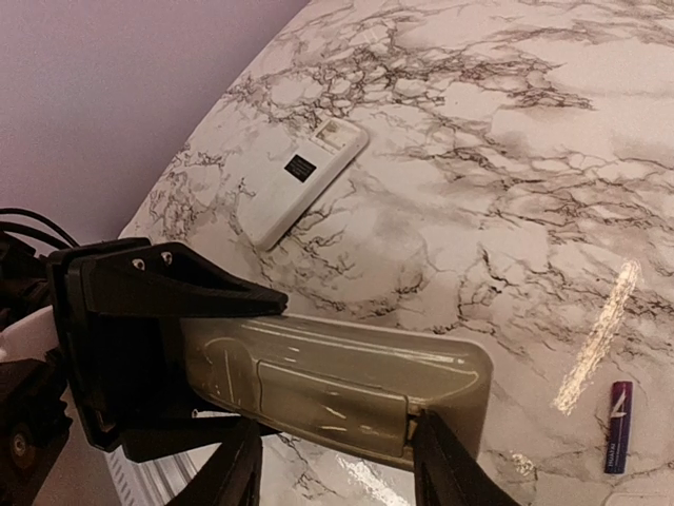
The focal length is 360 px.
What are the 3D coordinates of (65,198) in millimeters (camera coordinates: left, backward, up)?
(460, -517, 91)

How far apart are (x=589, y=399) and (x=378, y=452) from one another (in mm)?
113

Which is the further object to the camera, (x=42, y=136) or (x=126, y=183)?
(x=126, y=183)

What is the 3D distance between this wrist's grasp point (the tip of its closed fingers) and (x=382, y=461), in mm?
23

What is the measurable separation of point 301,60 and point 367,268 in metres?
0.355

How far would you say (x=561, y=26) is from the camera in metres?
0.235

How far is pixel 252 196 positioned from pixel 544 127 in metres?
0.272

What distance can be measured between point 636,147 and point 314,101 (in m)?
0.316

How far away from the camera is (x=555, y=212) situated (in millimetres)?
183

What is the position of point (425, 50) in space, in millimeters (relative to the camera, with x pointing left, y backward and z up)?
(-97, -317, 200)

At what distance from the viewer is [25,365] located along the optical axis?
0.092 metres

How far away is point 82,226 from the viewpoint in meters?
0.554

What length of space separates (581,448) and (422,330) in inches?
4.34

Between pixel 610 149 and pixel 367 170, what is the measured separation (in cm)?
18.2

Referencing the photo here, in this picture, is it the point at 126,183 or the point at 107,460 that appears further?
the point at 126,183

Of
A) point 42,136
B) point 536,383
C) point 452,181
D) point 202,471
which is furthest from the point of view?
point 42,136

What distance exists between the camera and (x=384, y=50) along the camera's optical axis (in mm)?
357

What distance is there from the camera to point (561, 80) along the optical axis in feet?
0.705

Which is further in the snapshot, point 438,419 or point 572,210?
point 572,210

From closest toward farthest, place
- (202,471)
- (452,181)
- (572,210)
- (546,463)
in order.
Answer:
(202,471), (546,463), (572,210), (452,181)

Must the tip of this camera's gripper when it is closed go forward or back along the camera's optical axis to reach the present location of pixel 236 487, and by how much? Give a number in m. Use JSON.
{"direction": "back", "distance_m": 0.027}

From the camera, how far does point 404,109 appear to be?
0.961 ft

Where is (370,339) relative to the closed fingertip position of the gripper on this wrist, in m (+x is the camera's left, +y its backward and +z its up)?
(-0.011, -0.015, 0.024)

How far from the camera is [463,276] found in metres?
0.200

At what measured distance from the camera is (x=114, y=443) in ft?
0.460

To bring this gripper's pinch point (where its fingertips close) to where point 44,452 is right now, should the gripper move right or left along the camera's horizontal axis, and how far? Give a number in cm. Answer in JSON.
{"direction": "left", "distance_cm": 9.9}

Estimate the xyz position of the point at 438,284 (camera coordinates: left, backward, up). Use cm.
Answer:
(-6.5, -20.7, -2.0)
